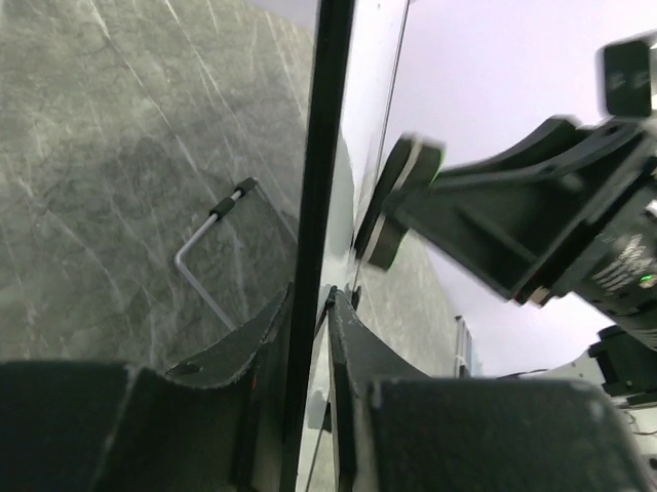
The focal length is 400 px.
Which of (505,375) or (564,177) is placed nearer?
(564,177)

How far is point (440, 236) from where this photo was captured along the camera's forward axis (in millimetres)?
210

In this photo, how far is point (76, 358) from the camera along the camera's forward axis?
0.642 ft

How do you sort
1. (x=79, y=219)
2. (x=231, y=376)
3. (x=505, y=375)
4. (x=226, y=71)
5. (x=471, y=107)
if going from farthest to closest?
(x=505, y=375) > (x=471, y=107) > (x=226, y=71) > (x=79, y=219) > (x=231, y=376)

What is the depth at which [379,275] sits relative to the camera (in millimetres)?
609

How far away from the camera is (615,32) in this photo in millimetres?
738

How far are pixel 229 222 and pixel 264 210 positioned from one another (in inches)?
2.30

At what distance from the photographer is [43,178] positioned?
211mm

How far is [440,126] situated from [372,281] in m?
0.488

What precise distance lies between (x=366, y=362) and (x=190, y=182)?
0.266 meters

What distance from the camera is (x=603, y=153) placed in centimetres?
18.3

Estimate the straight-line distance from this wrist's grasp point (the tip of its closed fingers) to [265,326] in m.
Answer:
0.048

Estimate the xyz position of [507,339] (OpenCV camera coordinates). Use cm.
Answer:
(46.2, 23.4, 102.2)

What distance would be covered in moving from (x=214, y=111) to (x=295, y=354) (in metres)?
0.317

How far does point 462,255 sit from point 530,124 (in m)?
0.763

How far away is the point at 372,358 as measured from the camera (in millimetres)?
84

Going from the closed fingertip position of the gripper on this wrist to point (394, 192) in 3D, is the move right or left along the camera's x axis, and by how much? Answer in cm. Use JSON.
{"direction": "right", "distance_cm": 4.0}

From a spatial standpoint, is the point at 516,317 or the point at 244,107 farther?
the point at 516,317

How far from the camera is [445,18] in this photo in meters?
0.819

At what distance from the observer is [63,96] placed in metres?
0.237

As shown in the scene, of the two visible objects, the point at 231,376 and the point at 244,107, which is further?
the point at 244,107

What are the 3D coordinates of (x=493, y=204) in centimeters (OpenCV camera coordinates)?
(8.4, -2.2, 20.2)

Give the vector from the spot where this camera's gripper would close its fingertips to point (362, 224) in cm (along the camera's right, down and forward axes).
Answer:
(2.5, -3.1, 6.9)

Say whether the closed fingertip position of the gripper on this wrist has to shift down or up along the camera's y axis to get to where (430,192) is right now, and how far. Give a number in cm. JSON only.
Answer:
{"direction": "up", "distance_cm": 4.6}

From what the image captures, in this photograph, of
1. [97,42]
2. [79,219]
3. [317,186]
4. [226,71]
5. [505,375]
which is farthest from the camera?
[505,375]

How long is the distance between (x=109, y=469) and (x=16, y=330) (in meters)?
0.194

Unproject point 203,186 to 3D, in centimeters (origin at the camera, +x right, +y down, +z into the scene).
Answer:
(-9.9, -5.0, 32.3)
